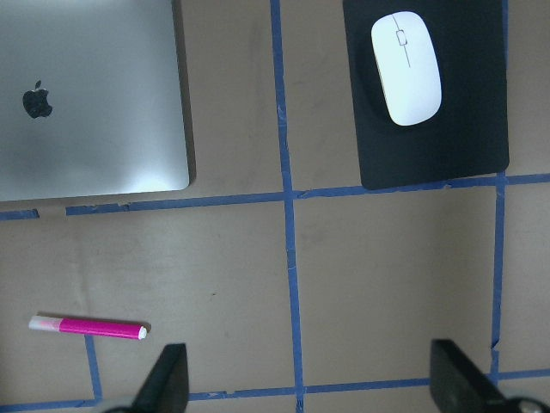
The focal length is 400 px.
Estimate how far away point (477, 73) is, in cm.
42.4
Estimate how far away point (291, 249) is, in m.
0.456
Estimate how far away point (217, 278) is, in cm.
46.1
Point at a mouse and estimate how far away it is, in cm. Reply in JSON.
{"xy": [406, 58], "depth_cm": 39.6}
